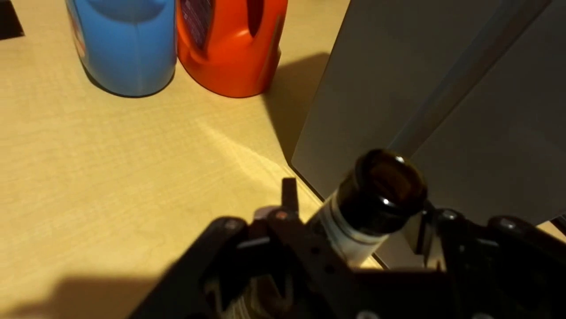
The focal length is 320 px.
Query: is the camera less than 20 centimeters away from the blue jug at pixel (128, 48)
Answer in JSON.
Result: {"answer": false}
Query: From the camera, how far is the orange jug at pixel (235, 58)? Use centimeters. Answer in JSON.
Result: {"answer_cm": 40.4}
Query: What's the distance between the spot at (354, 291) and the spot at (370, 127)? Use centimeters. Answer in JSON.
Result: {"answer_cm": 21.9}
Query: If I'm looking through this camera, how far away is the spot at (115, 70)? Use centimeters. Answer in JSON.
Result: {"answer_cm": 35.9}
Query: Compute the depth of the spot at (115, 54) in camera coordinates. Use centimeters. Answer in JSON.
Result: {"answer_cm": 34.0}
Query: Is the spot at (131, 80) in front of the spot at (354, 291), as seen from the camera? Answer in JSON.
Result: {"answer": false}
